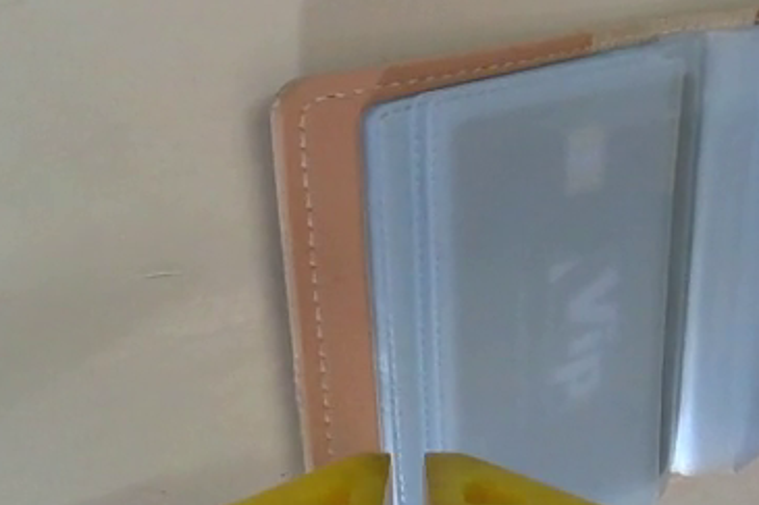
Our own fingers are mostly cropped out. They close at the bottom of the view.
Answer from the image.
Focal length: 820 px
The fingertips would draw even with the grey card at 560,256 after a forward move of 5cm.
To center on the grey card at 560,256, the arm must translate right.
